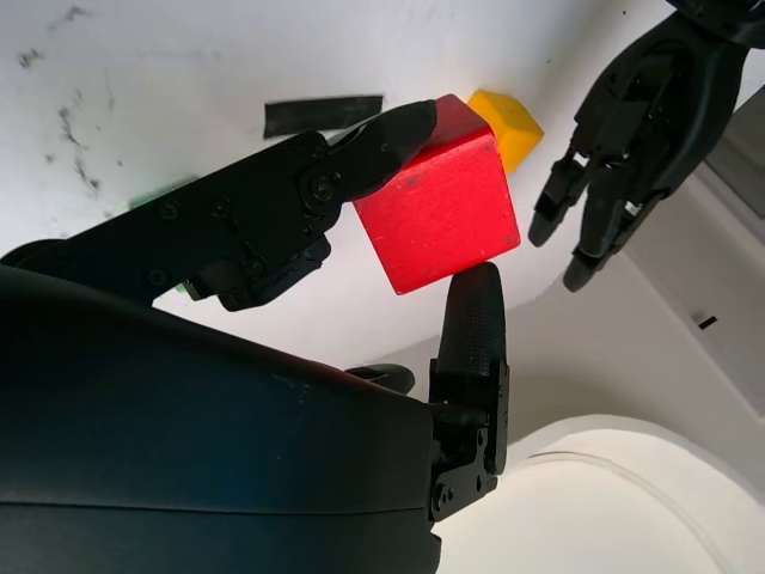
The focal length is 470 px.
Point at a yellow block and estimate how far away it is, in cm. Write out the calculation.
Location: (516, 130)
Edges: (491, 93), (526, 155)
Size in pixels = √((526 - 491)² + (155 - 93)²) = 71 px
True size ≈ 5.7 cm
Depth = focal length × true size / size in pixels = 470 × 5.7 / 71 = 37.7 cm
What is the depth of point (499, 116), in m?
0.351
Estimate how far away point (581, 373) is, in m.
1.318
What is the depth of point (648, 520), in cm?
108.4
